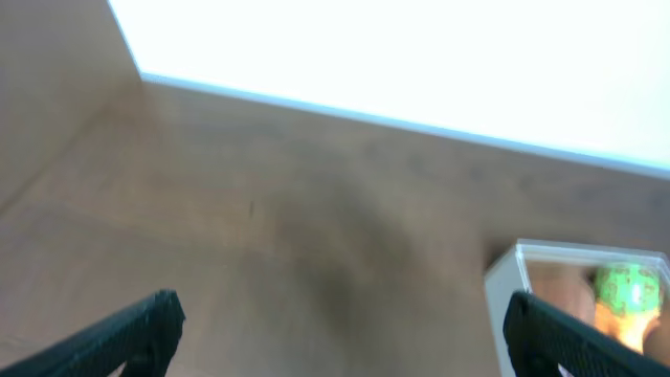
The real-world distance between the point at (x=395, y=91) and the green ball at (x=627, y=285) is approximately 18 inches.
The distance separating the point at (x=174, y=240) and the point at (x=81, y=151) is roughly 11 inches.
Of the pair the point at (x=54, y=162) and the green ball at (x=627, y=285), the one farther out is the point at (x=54, y=162).
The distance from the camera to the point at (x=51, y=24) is 21 inches.
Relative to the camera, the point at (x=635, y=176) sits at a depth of 25 inches.
